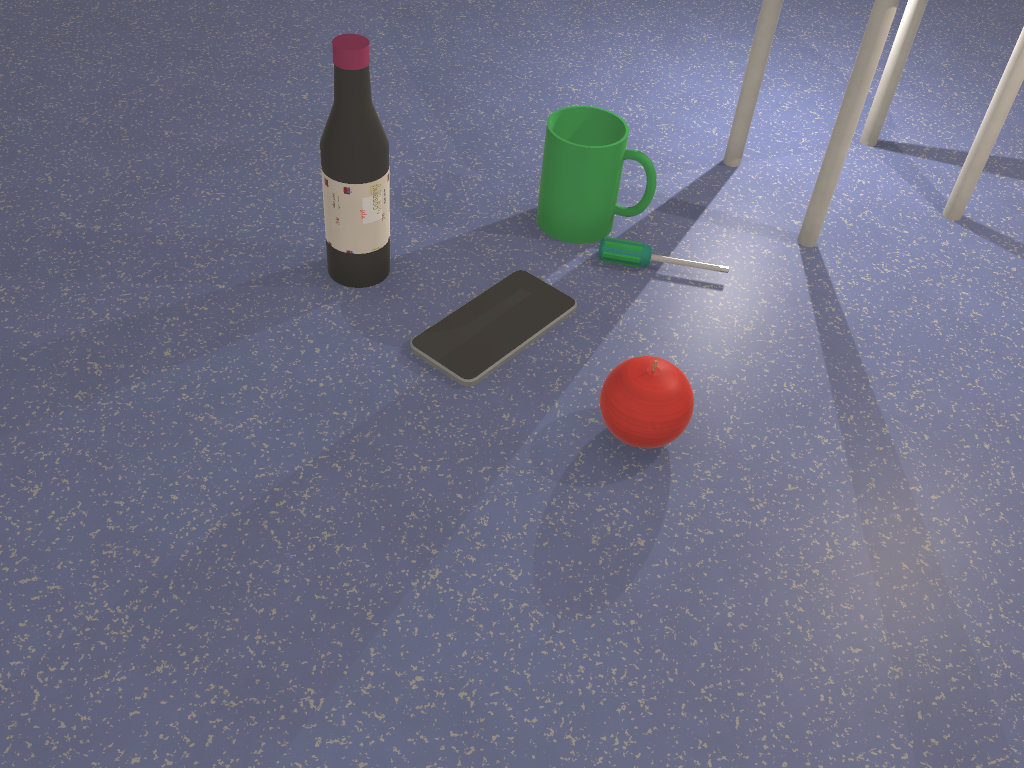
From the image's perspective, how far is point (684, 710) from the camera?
2.220 feet

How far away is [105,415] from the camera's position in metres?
0.83

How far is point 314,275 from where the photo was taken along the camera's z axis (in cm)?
97.9

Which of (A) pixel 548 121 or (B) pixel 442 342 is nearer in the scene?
(B) pixel 442 342

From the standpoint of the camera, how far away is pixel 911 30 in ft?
3.73

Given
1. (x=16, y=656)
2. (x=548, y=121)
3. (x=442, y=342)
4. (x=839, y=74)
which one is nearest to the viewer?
(x=16, y=656)

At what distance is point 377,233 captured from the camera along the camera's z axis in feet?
3.07

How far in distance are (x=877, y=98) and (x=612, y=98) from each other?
314 mm

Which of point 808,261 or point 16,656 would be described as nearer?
point 16,656

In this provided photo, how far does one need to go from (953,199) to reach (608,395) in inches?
21.59

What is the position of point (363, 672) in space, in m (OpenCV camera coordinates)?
(-0.099, 0.192, 0.679)

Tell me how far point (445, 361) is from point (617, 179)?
275 millimetres

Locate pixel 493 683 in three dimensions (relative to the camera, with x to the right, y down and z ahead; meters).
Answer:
(-0.012, 0.199, 0.681)

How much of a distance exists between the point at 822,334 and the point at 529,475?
1.125 ft

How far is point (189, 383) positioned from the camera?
86.2cm

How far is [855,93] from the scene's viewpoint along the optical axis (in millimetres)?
955

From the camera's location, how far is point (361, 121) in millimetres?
864
